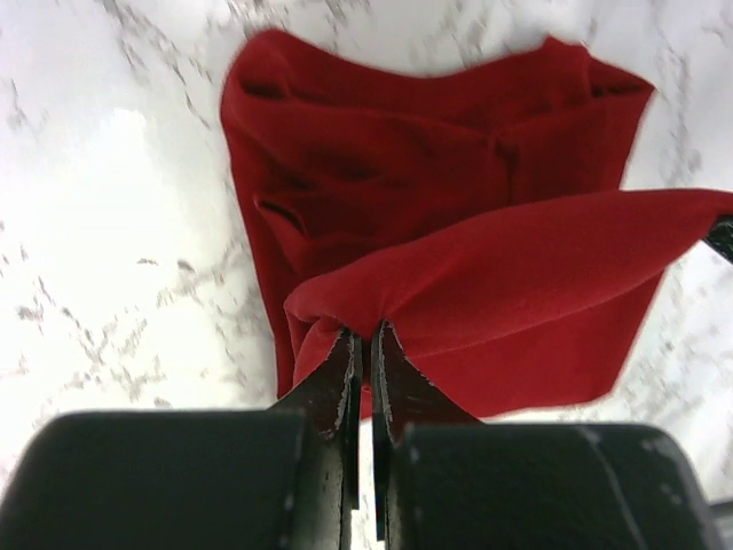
For this image, determine the depth of the surface at [297, 242]. -> I'd say 23.4 cm.
Tell me whether the surface at [483, 108] is closer to the camera than the surface at [665, 211]. -> no
Estimate the distance that separates the surface at [665, 211] and the surface at [297, 242]. -> approx 17.0 cm
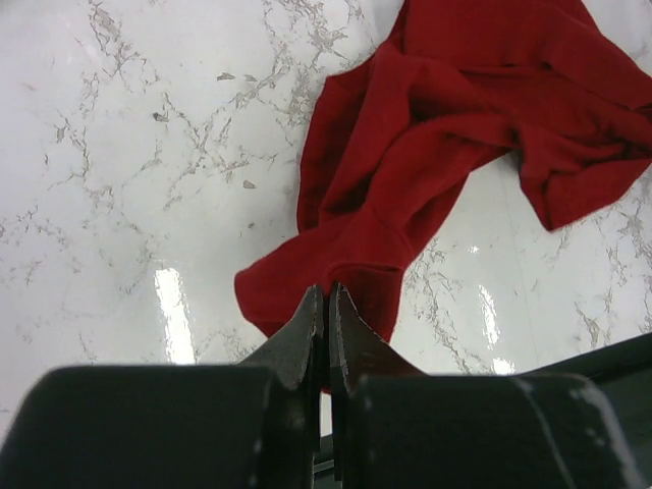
For this image, determine the depth of the surface at [430, 64]. -> I'd say 31.6 cm.
Tell me whether the surface at [289, 424] is closer to the camera than the surface at [172, 186]. -> yes
Estimate the distance that separates the surface at [153, 189] and the surface at [289, 424]. -> approx 30.0 cm
